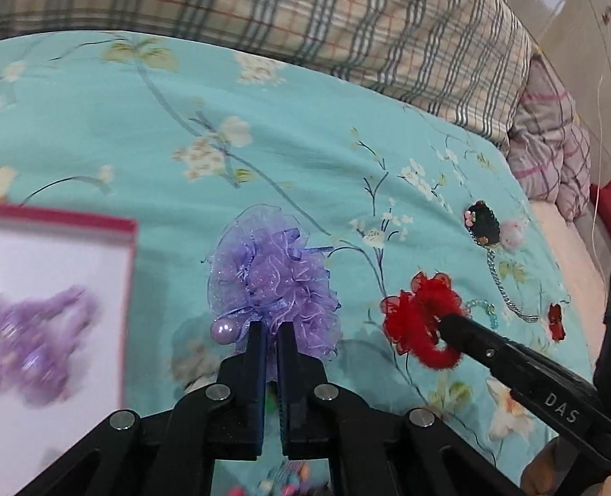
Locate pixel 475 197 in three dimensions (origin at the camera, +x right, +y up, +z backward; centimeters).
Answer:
(25.5, 7.5, -41.3)

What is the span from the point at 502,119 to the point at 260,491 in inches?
30.91

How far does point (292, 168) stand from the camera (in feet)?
0.95

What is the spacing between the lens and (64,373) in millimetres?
127

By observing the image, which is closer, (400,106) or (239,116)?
(239,116)

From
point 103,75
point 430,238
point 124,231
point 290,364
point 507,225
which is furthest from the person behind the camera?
point 507,225

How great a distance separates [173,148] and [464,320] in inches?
10.03

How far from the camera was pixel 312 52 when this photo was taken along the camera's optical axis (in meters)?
0.35

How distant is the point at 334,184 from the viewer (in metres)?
0.30

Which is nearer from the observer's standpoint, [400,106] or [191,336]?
[191,336]

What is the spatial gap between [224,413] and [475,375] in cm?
28.5

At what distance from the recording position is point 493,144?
0.59m

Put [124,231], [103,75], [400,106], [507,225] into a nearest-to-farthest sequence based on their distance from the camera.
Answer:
[124,231] < [103,75] < [507,225] < [400,106]

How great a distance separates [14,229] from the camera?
15.0 centimetres

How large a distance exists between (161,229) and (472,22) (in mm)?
620

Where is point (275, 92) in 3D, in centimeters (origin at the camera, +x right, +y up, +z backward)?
(-3.0, 17.2, -31.4)

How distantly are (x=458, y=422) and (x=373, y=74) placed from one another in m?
0.47

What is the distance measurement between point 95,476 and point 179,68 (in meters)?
0.32

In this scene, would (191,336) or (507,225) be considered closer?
(191,336)

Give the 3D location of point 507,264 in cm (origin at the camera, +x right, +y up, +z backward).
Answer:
(29.4, -2.2, -38.2)

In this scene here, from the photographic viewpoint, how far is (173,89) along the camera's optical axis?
0.806ft

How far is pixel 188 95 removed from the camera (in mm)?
253

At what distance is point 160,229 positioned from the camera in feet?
0.71
